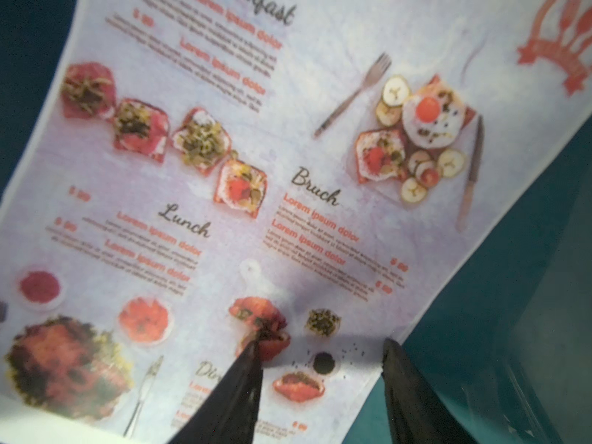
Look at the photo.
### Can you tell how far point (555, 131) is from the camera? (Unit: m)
Around 0.063 m.

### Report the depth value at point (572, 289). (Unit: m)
0.070 m.

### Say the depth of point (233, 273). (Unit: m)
Close to 0.085 m.

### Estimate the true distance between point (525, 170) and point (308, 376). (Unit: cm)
Just about 9.5 cm.

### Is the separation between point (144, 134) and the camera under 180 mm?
Yes.

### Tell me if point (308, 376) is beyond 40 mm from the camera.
Yes.

